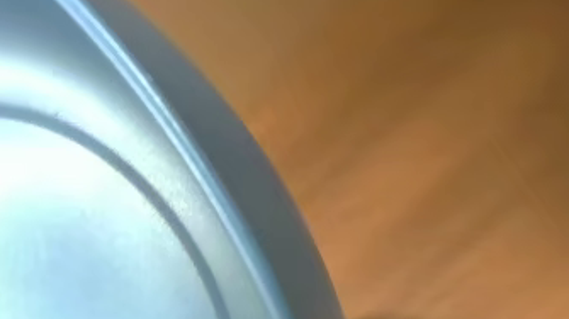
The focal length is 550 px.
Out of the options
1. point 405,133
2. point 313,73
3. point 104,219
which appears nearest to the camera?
point 104,219

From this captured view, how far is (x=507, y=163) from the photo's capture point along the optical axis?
0.367 meters

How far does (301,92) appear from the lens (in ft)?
1.631

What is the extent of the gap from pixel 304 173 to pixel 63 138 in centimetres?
34.8

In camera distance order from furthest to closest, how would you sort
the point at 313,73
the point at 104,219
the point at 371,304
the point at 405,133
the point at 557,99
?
the point at 313,73
the point at 405,133
the point at 371,304
the point at 557,99
the point at 104,219

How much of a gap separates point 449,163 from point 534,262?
0.313ft

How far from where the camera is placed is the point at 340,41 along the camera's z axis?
490 mm

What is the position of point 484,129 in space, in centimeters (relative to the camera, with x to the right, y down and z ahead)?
(14.5, -2.2, 38.5)

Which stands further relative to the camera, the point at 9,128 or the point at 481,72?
the point at 481,72

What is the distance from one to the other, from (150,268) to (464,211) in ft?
0.969

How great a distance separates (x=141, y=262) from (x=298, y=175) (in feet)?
1.144

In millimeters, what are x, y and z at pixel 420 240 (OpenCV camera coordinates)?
(98, 58, 386)

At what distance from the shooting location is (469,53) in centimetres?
41.3

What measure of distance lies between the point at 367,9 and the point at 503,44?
0.132 metres

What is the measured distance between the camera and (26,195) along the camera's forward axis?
0.435 feet

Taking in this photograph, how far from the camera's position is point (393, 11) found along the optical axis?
469 millimetres

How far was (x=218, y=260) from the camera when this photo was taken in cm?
11.3

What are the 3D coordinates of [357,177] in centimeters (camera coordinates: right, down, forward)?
(5.9, 1.4, 43.5)

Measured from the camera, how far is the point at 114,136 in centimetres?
11.6

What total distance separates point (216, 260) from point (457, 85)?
339mm

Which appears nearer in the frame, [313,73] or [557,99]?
[557,99]

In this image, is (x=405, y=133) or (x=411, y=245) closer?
(x=411, y=245)

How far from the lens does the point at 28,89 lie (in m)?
0.123
